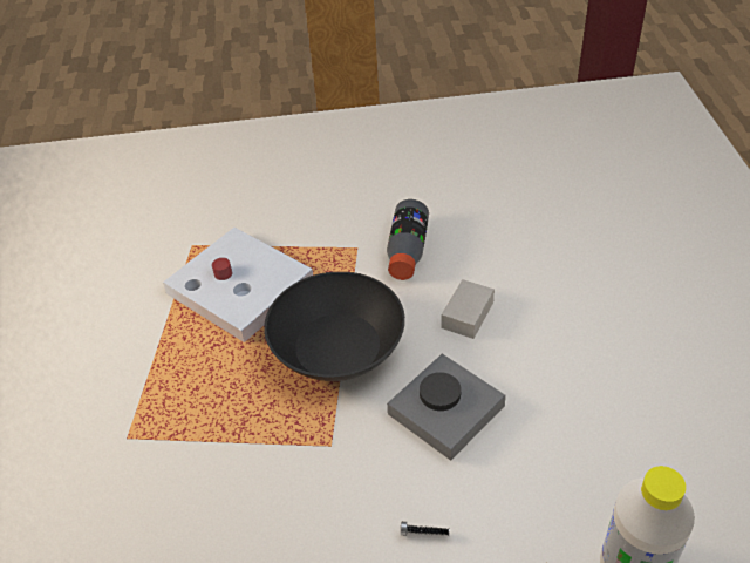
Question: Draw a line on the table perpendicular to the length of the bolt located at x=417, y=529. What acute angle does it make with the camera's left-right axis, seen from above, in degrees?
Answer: 81°

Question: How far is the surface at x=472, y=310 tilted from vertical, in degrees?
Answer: 89°

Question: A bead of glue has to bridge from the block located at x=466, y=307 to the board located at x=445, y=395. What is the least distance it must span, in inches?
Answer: 2 inches

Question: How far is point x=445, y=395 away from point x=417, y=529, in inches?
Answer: 5 inches

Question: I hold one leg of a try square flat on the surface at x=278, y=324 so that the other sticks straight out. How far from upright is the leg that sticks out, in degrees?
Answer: 58°

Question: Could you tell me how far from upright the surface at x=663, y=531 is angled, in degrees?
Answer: 32°

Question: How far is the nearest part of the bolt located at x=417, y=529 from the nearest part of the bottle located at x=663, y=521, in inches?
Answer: 5 inches

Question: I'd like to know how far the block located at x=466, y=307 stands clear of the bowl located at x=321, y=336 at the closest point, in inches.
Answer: 2 inches

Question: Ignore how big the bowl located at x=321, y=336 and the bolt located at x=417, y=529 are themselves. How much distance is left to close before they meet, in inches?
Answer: 6 inches

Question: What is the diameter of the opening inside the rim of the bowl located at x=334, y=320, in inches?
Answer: 6 inches

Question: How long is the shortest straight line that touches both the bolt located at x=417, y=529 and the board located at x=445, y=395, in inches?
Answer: 3 inches

